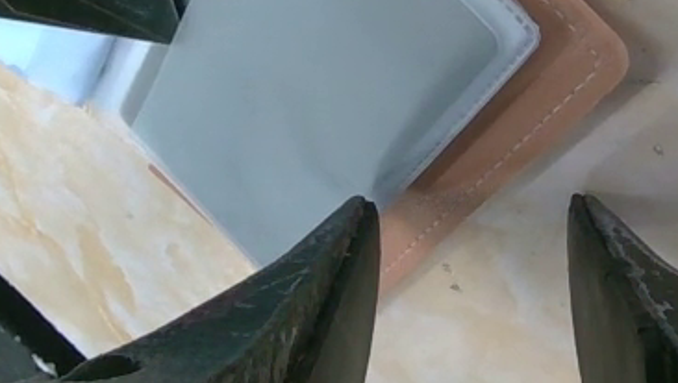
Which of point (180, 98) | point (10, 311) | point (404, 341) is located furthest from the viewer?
point (10, 311)

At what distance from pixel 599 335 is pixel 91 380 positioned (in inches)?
2.62

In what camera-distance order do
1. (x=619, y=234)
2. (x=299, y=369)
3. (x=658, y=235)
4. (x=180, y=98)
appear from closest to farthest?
(x=299, y=369), (x=619, y=234), (x=658, y=235), (x=180, y=98)

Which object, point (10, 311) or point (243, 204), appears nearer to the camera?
point (243, 204)

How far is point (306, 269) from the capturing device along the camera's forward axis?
0.108 m

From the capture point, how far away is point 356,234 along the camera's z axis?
126 millimetres

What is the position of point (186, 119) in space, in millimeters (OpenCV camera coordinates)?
(-30, -15, 170)

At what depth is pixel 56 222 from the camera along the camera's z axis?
0.232m

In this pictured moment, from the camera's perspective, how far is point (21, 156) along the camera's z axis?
0.221 metres

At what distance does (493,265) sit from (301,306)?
7.7cm

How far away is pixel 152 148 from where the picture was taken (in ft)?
0.598

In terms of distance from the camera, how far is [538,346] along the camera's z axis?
6.79 inches

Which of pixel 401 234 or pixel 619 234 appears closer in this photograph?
pixel 619 234

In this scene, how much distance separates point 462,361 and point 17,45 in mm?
116

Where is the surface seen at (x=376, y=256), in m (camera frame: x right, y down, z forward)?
(0.007, 0.011, 0.142)

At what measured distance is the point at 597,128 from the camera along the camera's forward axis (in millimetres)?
134

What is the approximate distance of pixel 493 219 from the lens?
0.157m

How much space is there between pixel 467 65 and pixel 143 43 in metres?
0.071

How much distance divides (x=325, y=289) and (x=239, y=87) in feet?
0.205

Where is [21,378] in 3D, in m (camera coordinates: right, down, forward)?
(-0.101, 0.059, 0.292)

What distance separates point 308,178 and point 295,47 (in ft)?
0.091

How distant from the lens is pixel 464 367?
188 millimetres

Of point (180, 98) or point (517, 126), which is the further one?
point (180, 98)
